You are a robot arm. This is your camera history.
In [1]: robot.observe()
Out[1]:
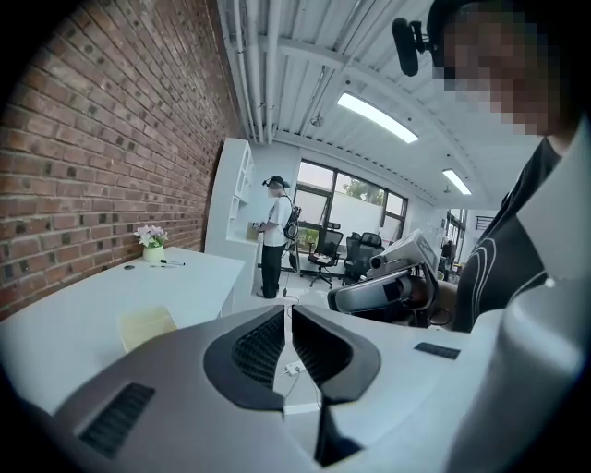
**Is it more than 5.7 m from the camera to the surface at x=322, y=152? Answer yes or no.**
No

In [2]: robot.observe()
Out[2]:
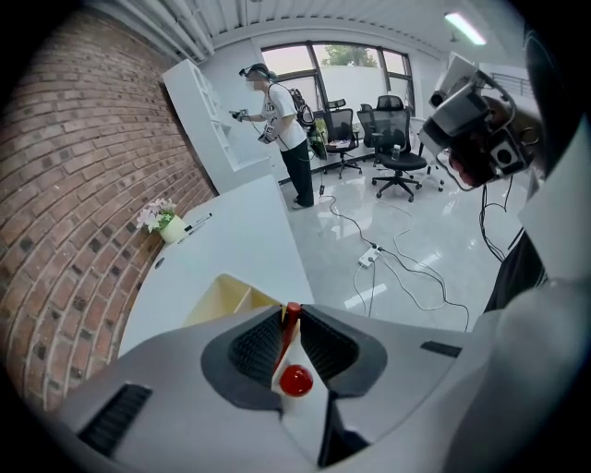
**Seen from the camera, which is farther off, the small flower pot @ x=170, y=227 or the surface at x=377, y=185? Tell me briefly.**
The surface at x=377, y=185 is farther.

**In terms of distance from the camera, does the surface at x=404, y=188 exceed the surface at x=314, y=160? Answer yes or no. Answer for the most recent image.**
No

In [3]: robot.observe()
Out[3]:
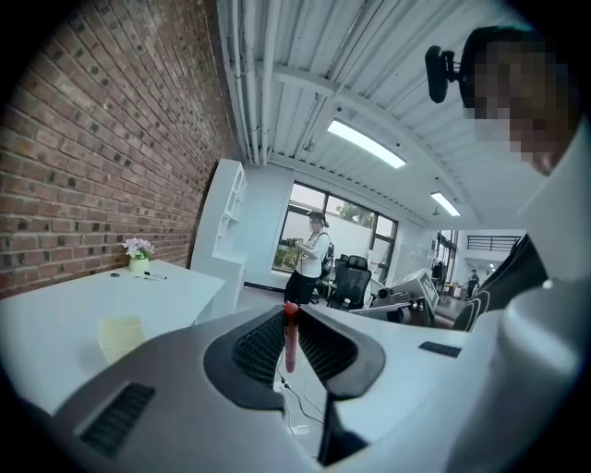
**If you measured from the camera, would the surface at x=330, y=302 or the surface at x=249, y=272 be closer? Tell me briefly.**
The surface at x=330, y=302 is closer to the camera.

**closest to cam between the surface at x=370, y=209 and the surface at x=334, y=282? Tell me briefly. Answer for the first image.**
The surface at x=334, y=282 is closer.

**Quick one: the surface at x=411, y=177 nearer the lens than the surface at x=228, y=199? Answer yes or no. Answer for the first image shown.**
No

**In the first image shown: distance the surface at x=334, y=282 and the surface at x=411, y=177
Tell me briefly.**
They're about 3.4 m apart.

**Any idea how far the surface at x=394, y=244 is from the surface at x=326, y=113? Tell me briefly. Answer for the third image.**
Roughly 4.1 m in a straight line.

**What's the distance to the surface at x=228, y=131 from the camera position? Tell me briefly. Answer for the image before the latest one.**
Roughly 1.7 m.

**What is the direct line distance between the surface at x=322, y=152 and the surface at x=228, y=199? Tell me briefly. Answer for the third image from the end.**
Around 2.2 m, point to point.

